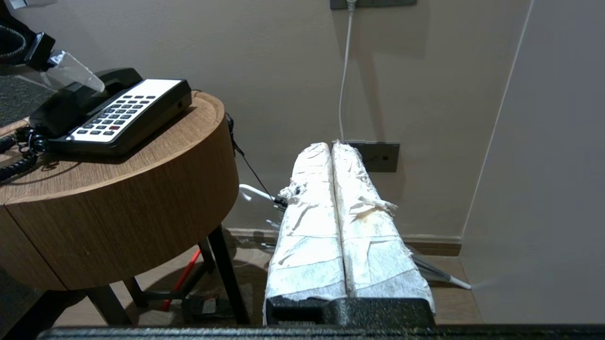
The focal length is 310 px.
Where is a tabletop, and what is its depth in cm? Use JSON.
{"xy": [142, 156], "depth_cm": 43.0}
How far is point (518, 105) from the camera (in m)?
0.619
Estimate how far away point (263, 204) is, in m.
1.009
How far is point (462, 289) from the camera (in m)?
0.896
